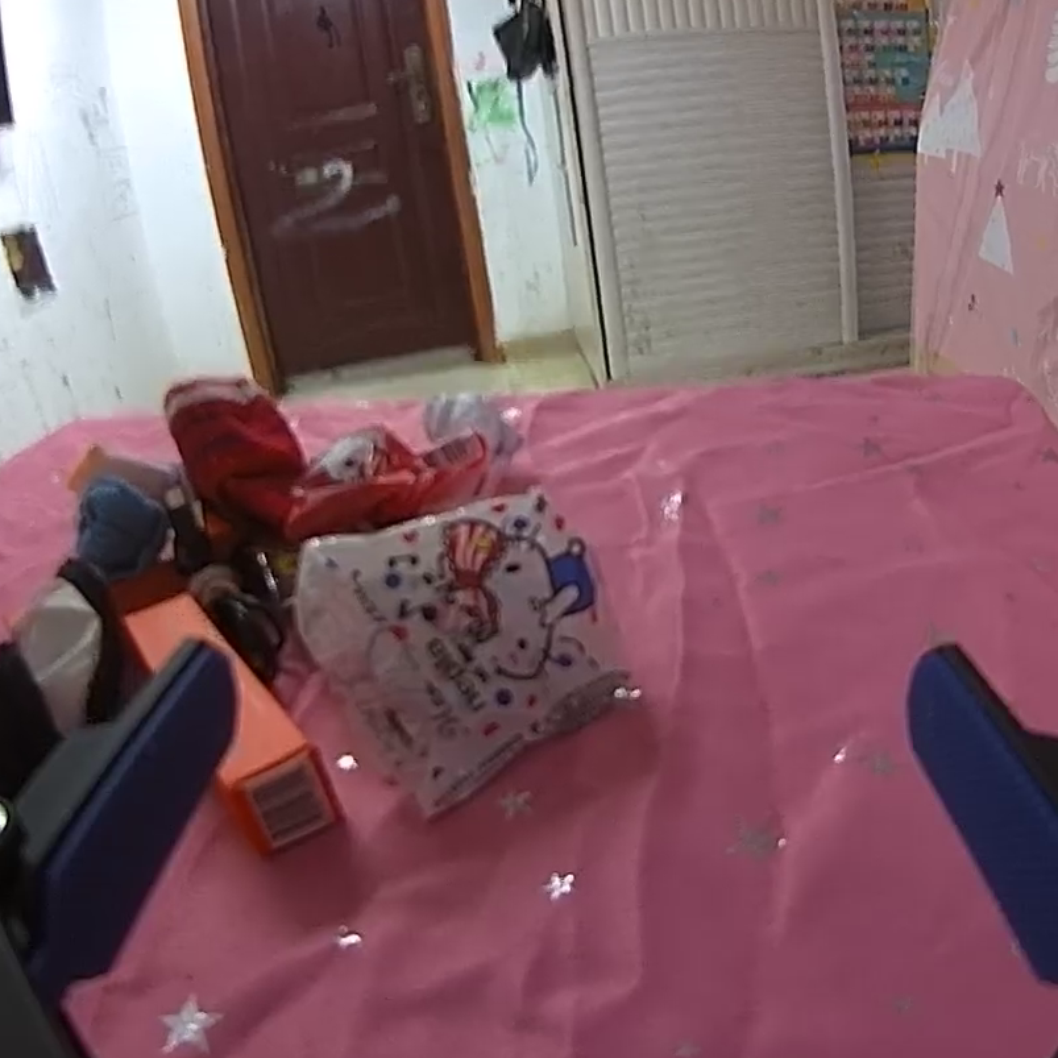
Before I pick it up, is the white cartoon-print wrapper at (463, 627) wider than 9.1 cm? No
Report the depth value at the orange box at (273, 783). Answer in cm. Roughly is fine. I'd say 16 cm.
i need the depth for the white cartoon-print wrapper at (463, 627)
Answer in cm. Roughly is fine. About 18 cm.
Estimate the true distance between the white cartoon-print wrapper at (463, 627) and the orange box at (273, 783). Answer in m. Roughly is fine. They're about 0.06 m apart.
